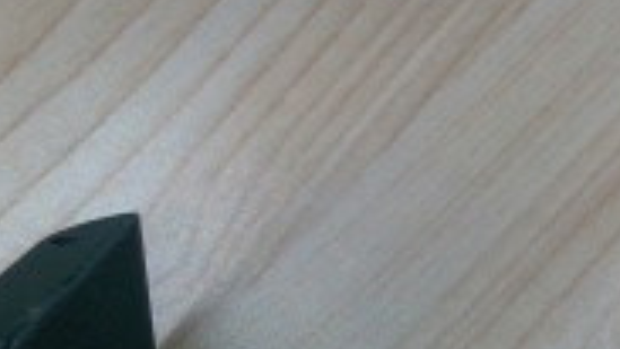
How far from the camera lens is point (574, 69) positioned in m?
0.125

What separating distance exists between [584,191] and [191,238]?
0.061 metres

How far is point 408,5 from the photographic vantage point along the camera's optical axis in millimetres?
135

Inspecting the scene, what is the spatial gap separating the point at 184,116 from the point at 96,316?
5.3 centimetres

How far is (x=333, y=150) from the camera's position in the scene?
0.120 m

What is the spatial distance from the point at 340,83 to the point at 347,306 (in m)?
0.041

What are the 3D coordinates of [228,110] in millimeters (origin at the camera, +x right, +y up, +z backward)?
(-13, 10, -126)

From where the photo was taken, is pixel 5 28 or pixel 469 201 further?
pixel 5 28

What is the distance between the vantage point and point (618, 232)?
0.108m

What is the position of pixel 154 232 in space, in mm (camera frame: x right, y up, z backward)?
(-23, -9, -115)

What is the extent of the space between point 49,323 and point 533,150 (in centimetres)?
7.8

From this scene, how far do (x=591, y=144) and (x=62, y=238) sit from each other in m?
0.081

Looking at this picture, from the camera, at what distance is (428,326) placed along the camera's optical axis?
4.05 inches

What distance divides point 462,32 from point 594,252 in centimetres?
4.7

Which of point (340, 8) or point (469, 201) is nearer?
point (469, 201)

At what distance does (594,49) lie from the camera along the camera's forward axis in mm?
127

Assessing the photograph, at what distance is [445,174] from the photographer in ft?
0.380

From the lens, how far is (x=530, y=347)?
3.93 inches

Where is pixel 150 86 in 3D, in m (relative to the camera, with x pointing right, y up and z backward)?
(-0.026, 0.014, -0.130)

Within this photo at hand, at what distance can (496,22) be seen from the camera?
132mm
